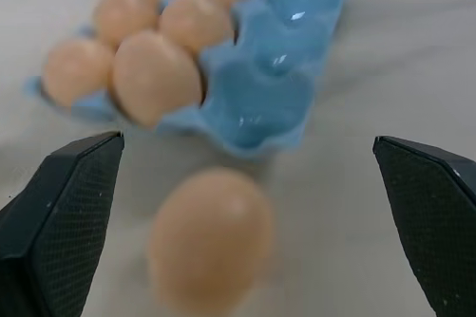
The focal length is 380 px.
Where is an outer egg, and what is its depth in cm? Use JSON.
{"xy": [78, 65], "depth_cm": 18.3}
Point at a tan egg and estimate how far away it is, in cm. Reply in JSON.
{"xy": [157, 74], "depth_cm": 17.4}
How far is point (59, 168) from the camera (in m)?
0.072
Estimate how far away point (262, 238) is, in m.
0.122
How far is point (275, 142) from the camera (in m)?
0.148
